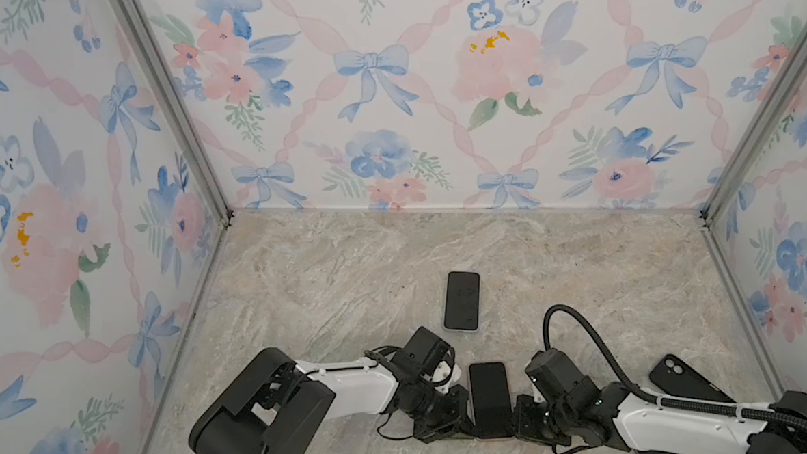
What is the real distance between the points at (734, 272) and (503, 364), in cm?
63.2
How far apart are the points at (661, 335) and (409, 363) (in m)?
0.556
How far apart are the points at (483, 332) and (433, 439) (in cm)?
26.4
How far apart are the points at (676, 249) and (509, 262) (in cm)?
38.6
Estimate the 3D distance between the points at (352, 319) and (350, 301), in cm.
4.5
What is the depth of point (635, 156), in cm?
115.0
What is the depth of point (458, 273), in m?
1.121
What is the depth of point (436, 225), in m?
1.212
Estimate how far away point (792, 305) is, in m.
1.000
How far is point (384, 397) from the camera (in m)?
0.669
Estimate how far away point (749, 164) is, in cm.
111.8
